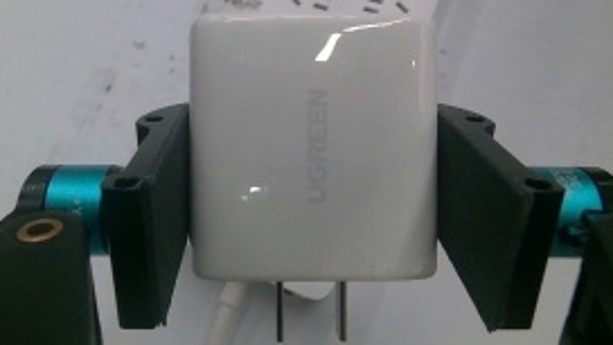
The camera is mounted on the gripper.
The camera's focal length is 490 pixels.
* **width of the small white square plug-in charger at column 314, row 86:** 5 cm
